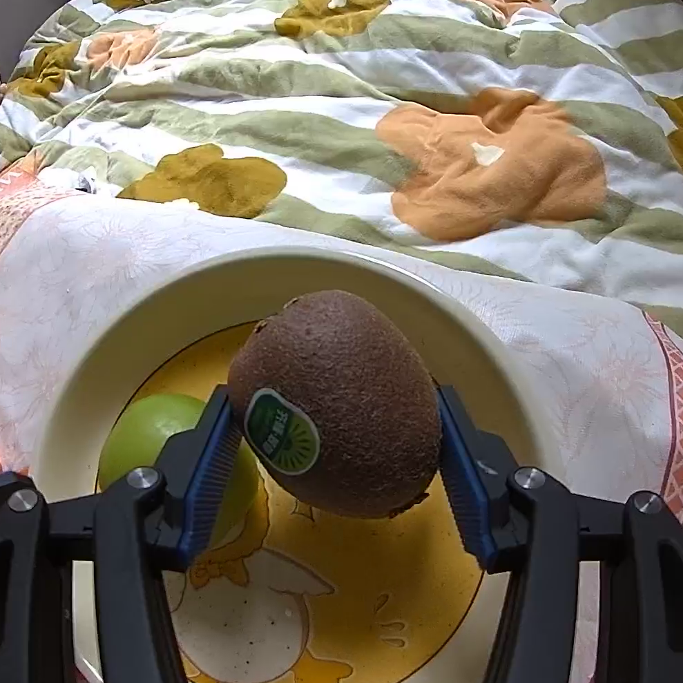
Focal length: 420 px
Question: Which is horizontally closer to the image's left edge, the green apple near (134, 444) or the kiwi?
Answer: The green apple.

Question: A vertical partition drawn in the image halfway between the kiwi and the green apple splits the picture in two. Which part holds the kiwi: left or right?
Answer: Right.

